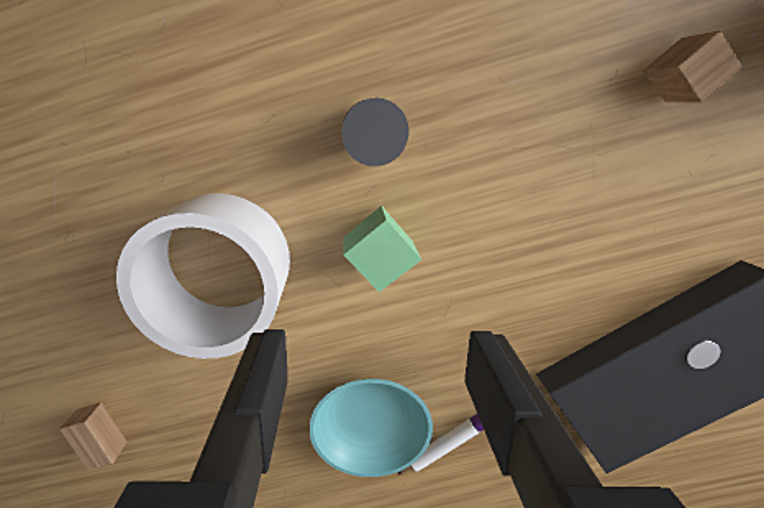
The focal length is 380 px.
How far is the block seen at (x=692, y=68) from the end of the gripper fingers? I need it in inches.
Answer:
8.9 inches from the fingertips.
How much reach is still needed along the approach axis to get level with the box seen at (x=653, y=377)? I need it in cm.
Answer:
10.7 centimeters in the pointing direction.
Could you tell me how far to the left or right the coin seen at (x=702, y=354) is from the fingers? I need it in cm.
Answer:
Best guess: 22.8 centimeters to the right.
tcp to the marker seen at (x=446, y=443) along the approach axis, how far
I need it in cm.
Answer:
About 11.7 centimeters.
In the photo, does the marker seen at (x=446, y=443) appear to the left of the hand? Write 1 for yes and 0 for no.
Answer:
0
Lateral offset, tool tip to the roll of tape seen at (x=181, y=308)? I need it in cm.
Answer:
12.1 centimeters to the left to line up with the roll of tape seen at (x=181, y=308).
